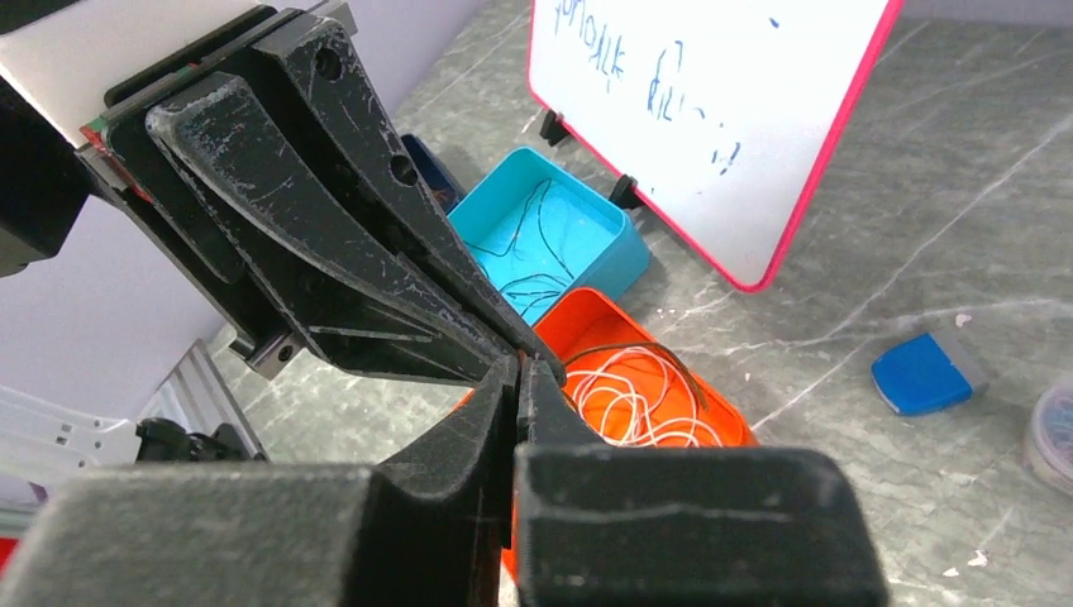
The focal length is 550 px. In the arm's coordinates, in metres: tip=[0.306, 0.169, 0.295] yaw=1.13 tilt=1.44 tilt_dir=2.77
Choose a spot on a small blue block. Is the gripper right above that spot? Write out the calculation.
Small blue block: at (929, 376)
Where the gripper would land: (730, 528)
Error right in the image ≈ 0.138 m
Error up in the image ≈ 0.074 m
Image right, in the arm's axes = (cos(yaw), sin(yaw)) = (cos(1.13), sin(1.13)) = (0.427, 0.904)
Image up, in the arm's axes = (-sin(yaw), cos(yaw)) = (-0.904, 0.427)
Move = error right · image right + error up · image up = 0.138 · (0.427, 0.904) + 0.074 · (-0.904, 0.427) = (-0.008, 0.156) m
Target = tip + move = (0.306, 0.169) + (-0.008, 0.156) = (0.298, 0.325) m
Distance to move = √((-0.008)² + 0.156²) = 0.156 m
Lined up (within 0.02 m)? 0.156 ≥ 0.02, so no
